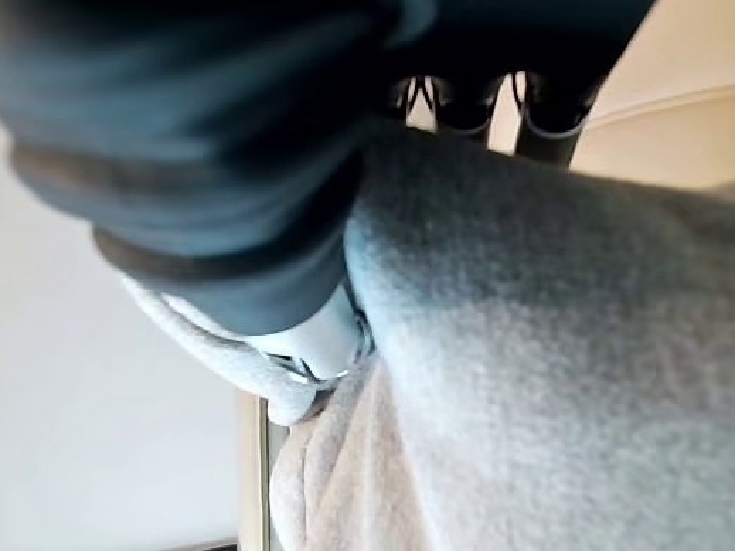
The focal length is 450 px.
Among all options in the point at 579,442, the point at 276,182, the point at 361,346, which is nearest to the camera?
the point at 276,182

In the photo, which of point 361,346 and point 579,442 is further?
point 361,346

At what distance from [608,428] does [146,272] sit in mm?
86

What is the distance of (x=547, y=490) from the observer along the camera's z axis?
0.275ft

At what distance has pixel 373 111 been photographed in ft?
0.251

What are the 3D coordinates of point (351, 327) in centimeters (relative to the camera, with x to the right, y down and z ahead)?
(-0.4, 1.3, 10.9)

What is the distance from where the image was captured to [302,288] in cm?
8.2

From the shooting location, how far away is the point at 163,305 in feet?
0.344

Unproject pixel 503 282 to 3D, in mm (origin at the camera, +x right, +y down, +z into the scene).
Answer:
(26, 1, 85)

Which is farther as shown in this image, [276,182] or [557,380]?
[557,380]

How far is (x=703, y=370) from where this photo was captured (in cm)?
8.1

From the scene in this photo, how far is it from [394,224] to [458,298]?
0.019 meters

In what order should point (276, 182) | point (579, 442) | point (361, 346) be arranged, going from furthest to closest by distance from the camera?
point (361, 346) → point (579, 442) → point (276, 182)

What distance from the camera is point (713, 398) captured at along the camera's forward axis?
0.081 meters

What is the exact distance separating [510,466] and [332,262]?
5.3cm

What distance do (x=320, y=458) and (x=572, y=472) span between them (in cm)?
6.8

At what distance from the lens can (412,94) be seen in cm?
9.7

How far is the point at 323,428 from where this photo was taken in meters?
0.125

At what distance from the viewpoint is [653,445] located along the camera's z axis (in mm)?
82

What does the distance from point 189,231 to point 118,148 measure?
1.4 cm

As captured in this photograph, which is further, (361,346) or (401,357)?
(361,346)

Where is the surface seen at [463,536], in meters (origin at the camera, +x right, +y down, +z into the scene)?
(0.020, 0.054, 0.088)

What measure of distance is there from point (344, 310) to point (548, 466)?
53mm
